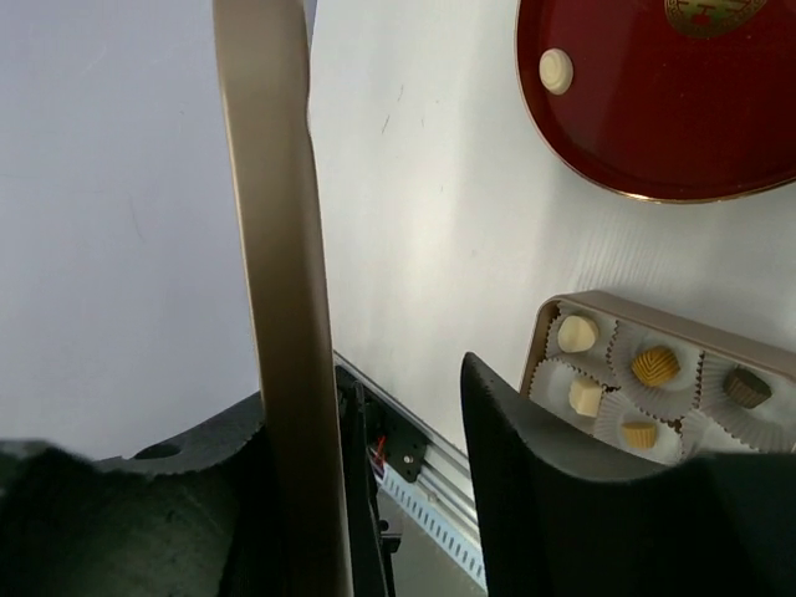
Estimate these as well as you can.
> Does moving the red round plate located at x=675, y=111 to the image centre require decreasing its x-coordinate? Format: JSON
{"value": "yes"}
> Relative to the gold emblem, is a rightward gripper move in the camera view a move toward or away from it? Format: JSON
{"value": "toward"}
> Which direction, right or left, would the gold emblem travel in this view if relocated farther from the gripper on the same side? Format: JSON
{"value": "right"}
